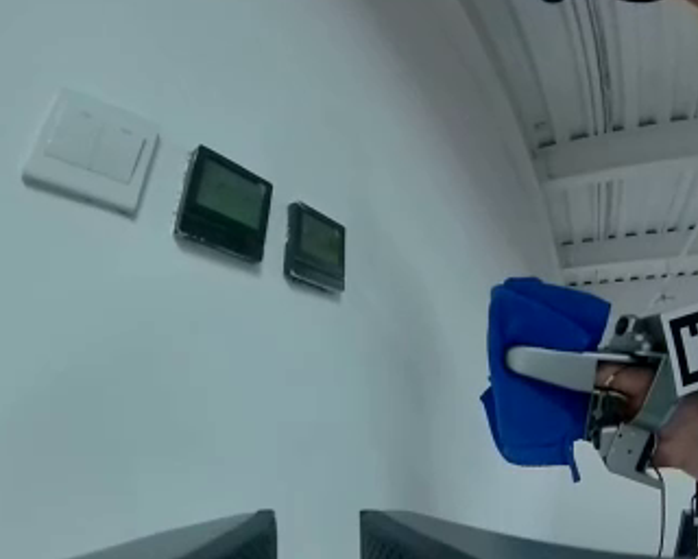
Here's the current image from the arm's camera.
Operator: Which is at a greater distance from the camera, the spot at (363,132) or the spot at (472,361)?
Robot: spot at (472,361)
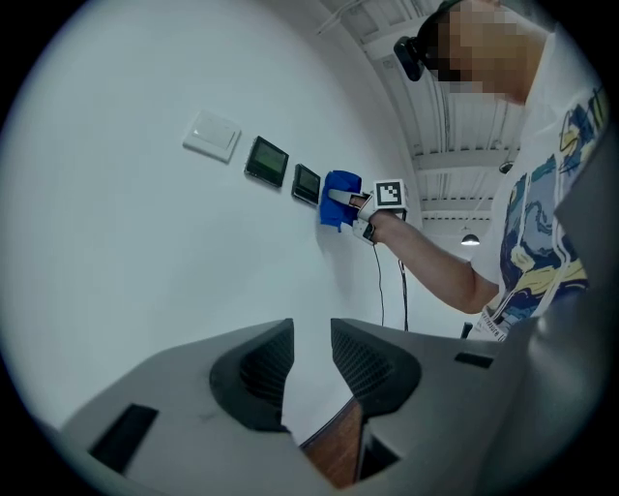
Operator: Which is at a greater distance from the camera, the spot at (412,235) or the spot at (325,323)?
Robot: spot at (325,323)
